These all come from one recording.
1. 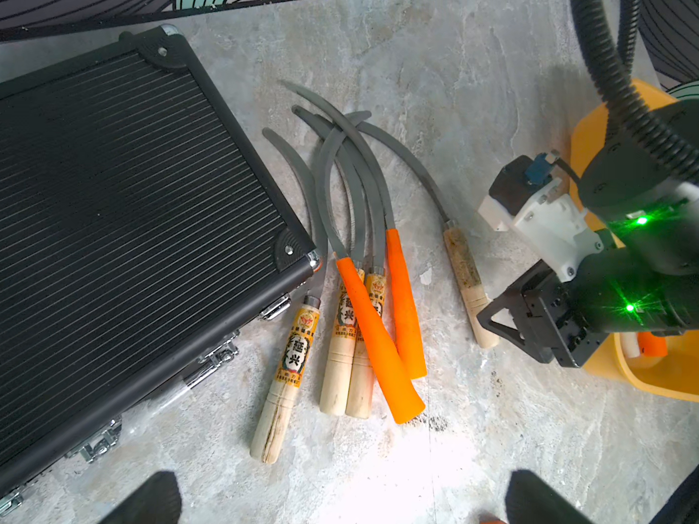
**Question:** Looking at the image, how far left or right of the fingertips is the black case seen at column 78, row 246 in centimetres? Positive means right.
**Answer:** -16.9

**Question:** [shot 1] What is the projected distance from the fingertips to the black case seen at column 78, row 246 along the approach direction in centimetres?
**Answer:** 14.2

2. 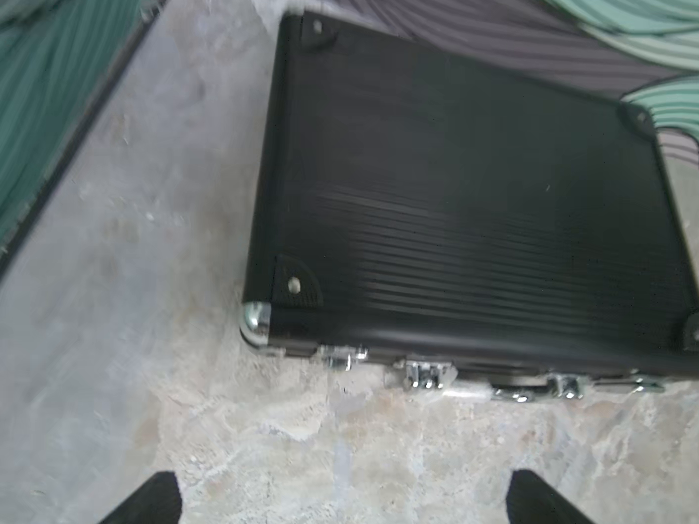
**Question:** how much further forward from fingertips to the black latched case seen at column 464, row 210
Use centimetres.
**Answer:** 13.9

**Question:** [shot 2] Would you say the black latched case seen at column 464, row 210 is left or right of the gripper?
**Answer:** right

